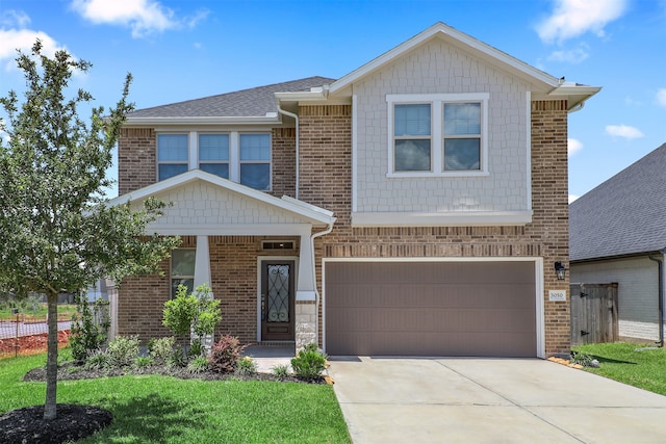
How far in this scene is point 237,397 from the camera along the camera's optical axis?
25.3 feet

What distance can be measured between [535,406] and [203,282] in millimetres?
6458

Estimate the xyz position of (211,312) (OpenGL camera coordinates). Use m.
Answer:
(-2.25, -1.68, -10.20)

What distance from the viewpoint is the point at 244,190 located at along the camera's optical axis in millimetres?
10844

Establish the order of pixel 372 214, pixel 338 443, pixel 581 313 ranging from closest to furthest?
pixel 338 443 → pixel 372 214 → pixel 581 313

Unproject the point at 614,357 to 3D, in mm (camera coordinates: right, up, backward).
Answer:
(6595, -3170, -12867)

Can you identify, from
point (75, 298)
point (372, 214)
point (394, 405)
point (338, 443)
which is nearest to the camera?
point (338, 443)

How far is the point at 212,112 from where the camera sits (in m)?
13.5

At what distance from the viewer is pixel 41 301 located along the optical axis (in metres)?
7.96

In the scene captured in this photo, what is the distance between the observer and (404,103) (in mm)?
11930

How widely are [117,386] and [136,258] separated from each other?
2.75 metres

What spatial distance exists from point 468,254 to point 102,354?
25.3 feet

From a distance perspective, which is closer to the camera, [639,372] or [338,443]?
[338,443]

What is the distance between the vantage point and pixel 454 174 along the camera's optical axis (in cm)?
1180

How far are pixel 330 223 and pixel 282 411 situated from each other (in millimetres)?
4796

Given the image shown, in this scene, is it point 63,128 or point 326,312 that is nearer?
point 63,128

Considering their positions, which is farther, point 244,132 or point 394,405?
point 244,132

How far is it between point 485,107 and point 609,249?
7904mm

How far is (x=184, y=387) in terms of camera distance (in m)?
8.28

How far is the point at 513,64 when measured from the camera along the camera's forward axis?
11594mm

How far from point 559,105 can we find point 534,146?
42.1 inches

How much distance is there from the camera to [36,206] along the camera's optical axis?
6289 mm

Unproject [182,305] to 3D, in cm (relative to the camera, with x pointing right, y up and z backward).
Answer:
(-271, -150, -991)
